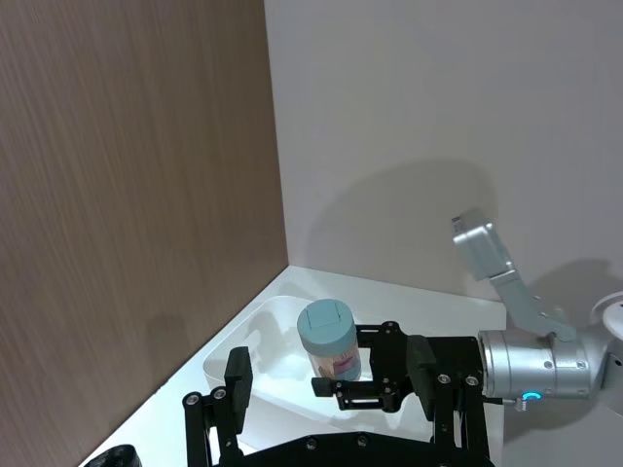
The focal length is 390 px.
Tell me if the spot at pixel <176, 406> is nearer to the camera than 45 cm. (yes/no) No
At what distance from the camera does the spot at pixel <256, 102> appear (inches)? 29.8 in
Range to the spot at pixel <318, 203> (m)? 0.865 m
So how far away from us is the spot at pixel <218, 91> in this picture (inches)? 25.8 in
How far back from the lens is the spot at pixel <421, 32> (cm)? 63.8 cm
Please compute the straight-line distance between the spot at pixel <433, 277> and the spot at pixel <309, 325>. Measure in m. 0.549 m
